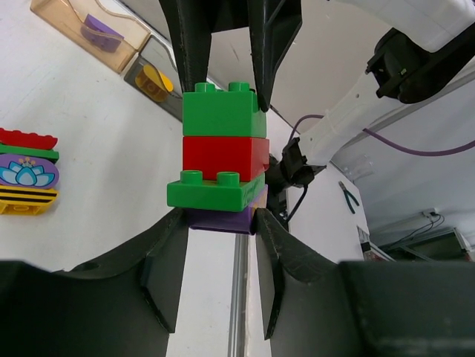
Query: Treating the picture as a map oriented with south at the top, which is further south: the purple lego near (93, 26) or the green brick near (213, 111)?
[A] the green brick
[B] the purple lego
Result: [B]
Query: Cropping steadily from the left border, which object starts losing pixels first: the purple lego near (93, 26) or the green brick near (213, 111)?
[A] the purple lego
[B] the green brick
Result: [A]
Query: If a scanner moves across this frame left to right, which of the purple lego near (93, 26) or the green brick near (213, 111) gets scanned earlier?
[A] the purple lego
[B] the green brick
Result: [A]
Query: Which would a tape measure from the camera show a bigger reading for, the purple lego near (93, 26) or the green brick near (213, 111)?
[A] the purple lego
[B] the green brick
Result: [A]
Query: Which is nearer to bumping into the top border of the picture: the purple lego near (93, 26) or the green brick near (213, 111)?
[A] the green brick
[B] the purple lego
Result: [B]
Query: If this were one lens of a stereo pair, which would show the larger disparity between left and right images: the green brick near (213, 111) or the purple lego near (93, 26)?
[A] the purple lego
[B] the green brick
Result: [B]
